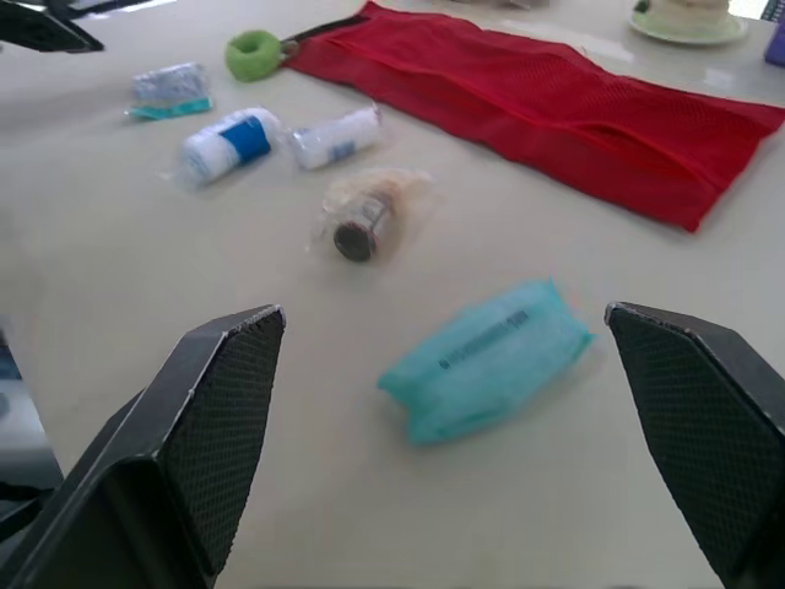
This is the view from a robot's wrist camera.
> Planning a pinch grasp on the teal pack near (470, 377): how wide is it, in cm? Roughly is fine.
About 5 cm.
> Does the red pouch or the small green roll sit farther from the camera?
The small green roll is the more distant one.
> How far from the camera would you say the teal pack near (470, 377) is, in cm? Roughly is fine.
About 20 cm.
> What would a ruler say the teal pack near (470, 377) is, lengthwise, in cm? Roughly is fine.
close to 9 cm
